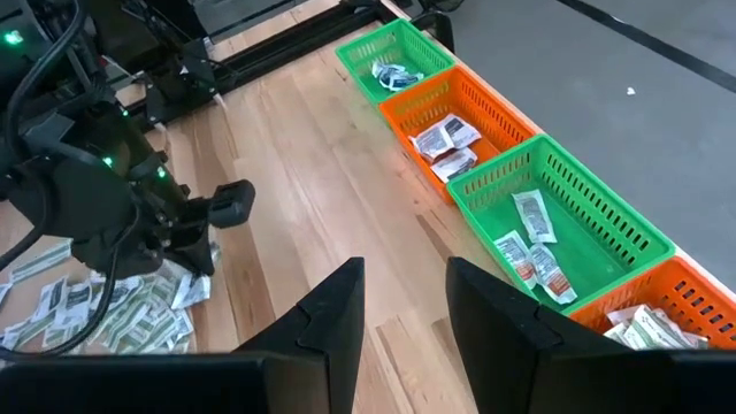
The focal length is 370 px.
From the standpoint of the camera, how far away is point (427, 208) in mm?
412

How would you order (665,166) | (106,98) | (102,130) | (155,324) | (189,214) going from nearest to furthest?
(102,130) → (106,98) → (189,214) → (155,324) → (665,166)

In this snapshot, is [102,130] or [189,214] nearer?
[102,130]

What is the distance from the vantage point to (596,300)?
26.6cm

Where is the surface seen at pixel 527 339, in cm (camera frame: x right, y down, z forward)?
(2.5, 2.2, 6.1)

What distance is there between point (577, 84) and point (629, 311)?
161.0cm

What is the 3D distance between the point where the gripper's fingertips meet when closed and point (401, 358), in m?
0.249

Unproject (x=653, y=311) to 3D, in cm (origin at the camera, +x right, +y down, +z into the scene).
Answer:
(21.4, 8.0, 28.4)

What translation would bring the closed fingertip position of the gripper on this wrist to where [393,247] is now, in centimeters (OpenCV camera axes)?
(0.9, 2.4, 28.5)

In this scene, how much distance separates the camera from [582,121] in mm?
1488

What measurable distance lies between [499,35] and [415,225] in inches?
73.70

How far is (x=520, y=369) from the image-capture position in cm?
6.3

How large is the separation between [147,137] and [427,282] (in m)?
0.537

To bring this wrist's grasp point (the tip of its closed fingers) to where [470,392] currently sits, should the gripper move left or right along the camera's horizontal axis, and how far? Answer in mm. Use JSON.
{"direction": "right", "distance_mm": 67}

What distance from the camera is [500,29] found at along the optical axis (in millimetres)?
1951

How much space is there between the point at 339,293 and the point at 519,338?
3.6cm

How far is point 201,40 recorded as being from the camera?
71.4 cm

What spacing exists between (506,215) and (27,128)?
390mm

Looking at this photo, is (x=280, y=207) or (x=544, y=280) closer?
(x=544, y=280)

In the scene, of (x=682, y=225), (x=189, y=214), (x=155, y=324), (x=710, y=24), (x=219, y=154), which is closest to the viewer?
(x=189, y=214)

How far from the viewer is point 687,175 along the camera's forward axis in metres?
1.257

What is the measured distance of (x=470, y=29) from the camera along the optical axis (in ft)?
6.584

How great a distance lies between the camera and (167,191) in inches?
13.74

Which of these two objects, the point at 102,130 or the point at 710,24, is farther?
the point at 710,24

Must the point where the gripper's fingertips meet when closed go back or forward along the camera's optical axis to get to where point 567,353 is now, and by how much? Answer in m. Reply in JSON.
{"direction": "back", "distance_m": 0.055}

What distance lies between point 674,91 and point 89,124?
188.5 centimetres

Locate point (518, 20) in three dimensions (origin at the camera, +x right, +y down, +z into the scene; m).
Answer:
(0.757, -0.992, 1.961)
